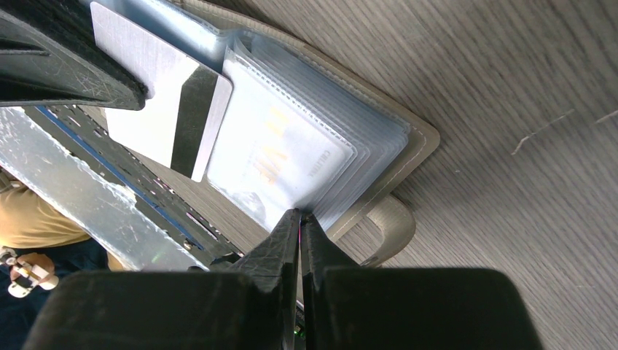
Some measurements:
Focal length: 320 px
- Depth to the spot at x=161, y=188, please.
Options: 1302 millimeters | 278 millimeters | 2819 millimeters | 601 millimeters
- 278 millimeters
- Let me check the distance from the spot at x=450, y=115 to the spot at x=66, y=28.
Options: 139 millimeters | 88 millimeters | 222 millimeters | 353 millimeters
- 139 millimeters
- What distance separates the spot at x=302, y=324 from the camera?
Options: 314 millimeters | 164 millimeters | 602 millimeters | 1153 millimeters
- 314 millimeters
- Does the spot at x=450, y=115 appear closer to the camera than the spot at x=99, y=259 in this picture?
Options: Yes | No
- Yes
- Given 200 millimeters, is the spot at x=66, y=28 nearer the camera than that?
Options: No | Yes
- Yes
